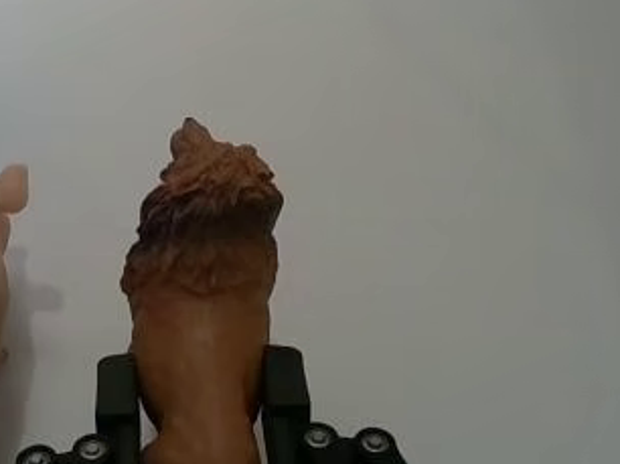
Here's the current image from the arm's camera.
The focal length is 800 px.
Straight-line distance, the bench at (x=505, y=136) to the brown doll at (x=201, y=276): 18 centimeters.
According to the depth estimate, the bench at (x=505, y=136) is 31 centimeters from the camera.
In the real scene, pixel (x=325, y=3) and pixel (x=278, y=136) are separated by 10 centimeters, point to point.
